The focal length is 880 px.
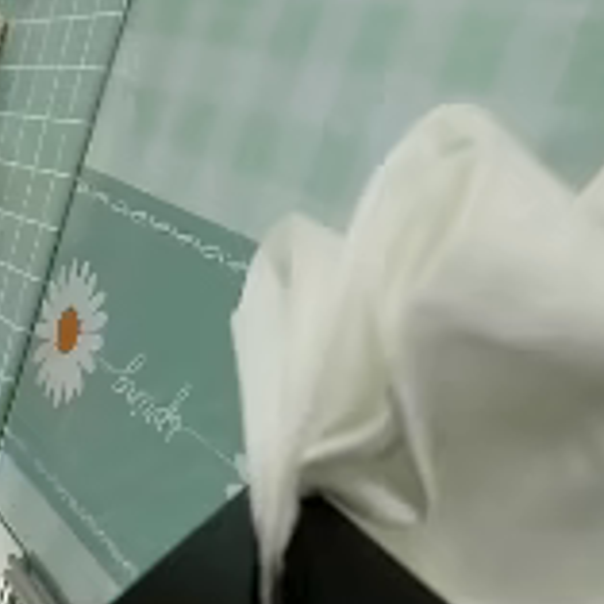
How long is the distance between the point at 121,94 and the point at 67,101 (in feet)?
0.349

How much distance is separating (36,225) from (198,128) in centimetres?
25.3

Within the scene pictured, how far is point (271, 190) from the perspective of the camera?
0.578m

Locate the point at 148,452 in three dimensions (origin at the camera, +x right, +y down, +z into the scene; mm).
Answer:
(-110, 108, 624)

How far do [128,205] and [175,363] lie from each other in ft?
0.521

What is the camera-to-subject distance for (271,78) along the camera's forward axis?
23.69 inches

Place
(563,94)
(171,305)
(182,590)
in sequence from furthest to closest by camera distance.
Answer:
1. (171,305)
2. (563,94)
3. (182,590)

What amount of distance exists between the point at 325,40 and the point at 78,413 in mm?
352

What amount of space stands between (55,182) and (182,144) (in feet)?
0.671

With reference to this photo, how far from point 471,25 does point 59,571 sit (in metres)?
0.500

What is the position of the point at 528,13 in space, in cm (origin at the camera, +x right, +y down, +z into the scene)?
(11.5, -14.7, 46.1)

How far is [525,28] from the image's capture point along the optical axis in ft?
1.510

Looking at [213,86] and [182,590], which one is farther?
[213,86]

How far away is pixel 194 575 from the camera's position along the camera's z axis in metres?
0.140

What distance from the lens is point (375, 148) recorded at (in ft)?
1.697

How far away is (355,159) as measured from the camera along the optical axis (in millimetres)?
527

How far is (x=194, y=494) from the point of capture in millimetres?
575

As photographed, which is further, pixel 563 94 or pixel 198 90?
pixel 198 90

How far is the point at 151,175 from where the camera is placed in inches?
27.22

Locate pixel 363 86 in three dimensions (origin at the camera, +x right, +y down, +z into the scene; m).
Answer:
(0.036, -0.128, 0.534)

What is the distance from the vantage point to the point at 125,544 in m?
0.623

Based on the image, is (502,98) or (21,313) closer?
(502,98)

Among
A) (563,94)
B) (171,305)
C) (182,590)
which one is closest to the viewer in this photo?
(182,590)
